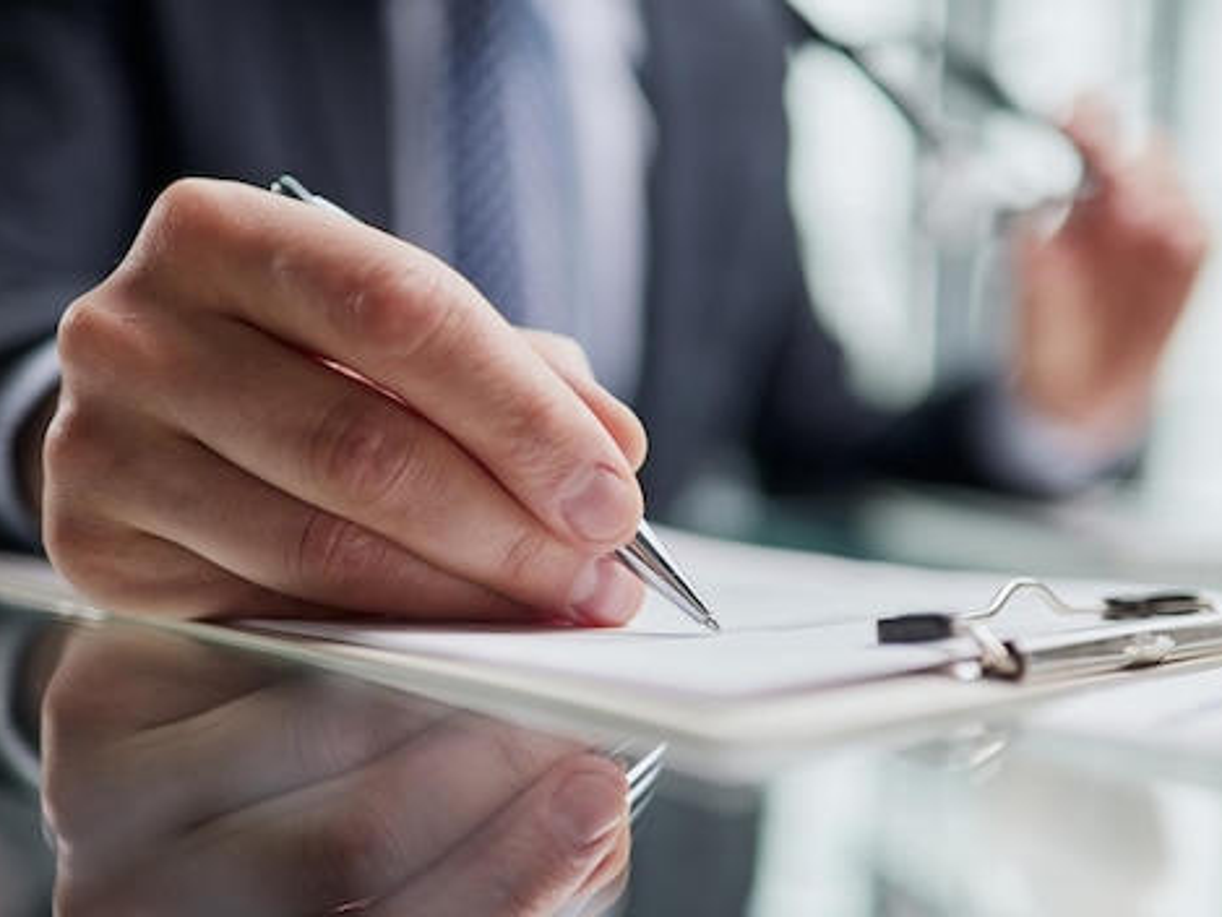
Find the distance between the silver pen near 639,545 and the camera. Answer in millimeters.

444

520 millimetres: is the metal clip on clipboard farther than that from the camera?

No

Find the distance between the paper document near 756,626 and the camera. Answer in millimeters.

437

